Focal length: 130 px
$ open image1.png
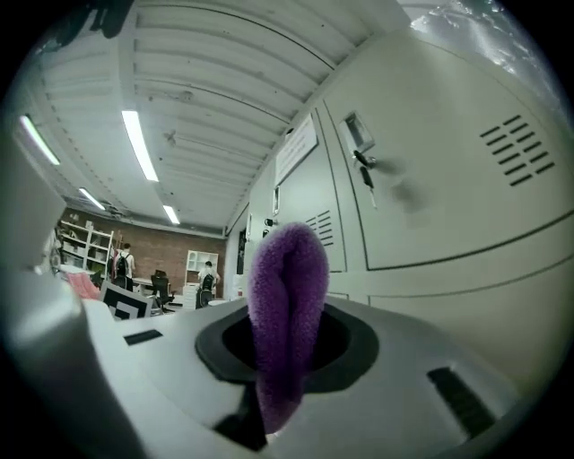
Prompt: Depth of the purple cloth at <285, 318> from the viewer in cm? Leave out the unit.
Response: 6.7

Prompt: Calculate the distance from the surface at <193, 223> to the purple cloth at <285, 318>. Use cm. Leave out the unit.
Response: 527.1

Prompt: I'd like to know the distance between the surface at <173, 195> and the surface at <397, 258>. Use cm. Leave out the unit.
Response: 372.0

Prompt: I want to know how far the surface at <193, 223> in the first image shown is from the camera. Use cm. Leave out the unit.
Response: 417.1

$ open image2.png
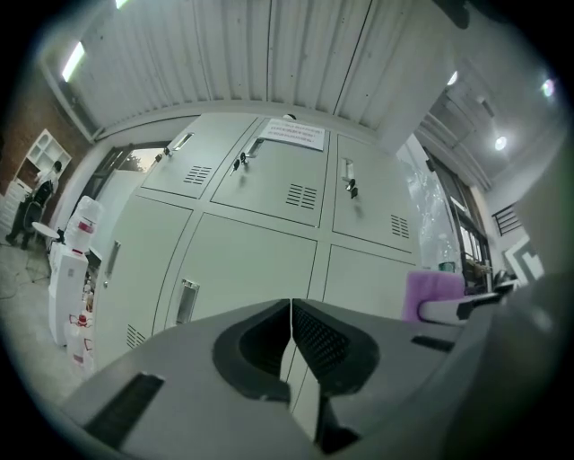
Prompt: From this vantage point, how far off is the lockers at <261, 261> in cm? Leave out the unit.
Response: 25.5

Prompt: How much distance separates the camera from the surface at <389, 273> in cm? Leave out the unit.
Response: 26.9

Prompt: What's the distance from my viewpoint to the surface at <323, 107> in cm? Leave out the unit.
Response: 110.4

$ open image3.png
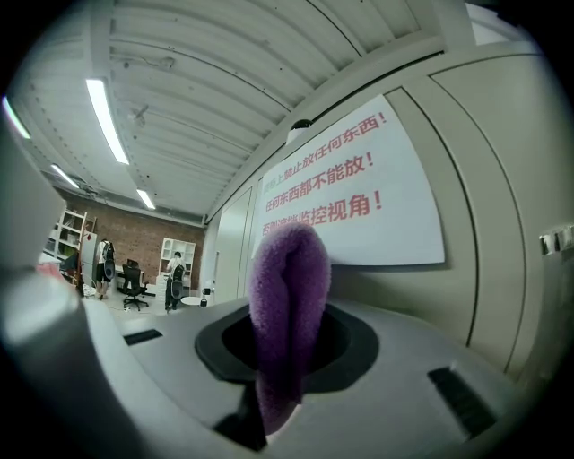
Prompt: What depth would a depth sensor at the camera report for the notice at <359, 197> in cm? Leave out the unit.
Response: 9.5

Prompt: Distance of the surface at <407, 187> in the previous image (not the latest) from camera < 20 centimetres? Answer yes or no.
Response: no

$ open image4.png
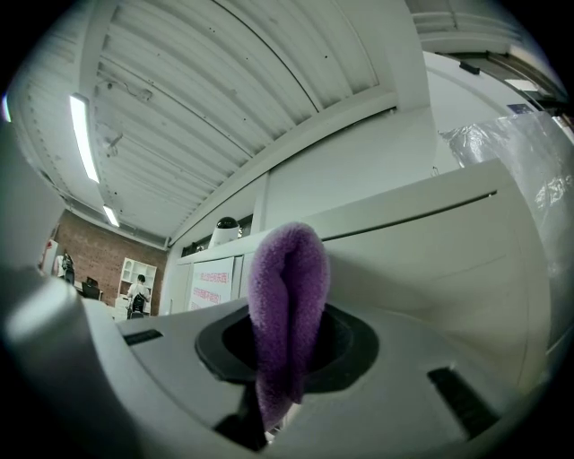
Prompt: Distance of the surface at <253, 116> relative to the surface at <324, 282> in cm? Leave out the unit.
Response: 123.3

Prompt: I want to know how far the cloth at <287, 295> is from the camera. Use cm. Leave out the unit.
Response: 7.2

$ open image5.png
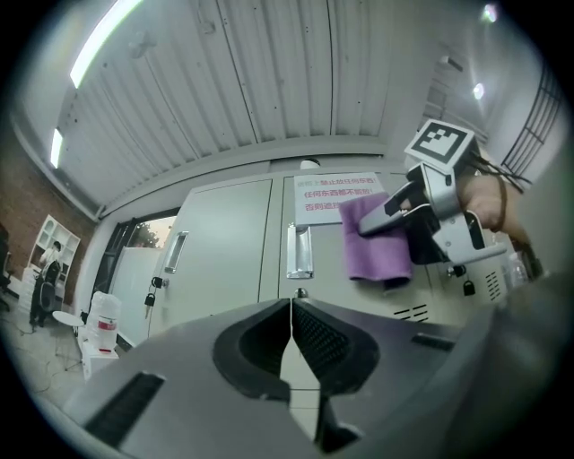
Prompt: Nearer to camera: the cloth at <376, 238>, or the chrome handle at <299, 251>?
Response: cloth

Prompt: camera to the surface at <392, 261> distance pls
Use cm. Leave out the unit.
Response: 14.3

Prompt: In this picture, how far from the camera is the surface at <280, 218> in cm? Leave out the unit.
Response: 27.1

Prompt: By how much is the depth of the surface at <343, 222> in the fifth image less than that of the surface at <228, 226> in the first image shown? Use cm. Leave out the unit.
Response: 410.5

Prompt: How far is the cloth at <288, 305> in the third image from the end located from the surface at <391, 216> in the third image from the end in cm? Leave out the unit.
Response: 8.3

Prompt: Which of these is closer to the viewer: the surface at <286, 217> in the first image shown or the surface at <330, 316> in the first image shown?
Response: surface at <330, 316> in the first image shown

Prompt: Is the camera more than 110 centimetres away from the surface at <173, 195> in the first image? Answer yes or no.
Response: yes

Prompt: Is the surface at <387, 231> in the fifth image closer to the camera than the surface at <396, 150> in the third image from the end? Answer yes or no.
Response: no

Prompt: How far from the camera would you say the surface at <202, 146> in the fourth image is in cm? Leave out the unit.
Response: 107.0

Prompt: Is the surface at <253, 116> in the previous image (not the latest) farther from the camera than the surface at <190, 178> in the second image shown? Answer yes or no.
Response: yes

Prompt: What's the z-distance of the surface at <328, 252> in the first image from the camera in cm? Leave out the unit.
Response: 21.2

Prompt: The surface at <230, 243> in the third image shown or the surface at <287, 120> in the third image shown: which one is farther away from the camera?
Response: surface at <287, 120> in the third image shown

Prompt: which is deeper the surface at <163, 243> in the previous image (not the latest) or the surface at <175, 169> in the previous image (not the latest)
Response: surface at <163, 243> in the previous image (not the latest)

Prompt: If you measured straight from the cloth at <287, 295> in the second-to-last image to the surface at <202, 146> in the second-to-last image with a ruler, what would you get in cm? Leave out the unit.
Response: 151.5

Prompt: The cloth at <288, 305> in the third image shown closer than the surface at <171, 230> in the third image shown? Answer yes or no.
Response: yes

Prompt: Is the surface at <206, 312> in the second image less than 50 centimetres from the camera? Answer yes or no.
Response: yes

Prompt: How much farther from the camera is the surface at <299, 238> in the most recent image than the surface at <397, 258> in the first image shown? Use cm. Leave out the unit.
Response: 11.8

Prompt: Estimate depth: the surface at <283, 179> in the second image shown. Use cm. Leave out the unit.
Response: 33.3

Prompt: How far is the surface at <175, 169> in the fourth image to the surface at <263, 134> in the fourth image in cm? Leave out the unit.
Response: 116.6

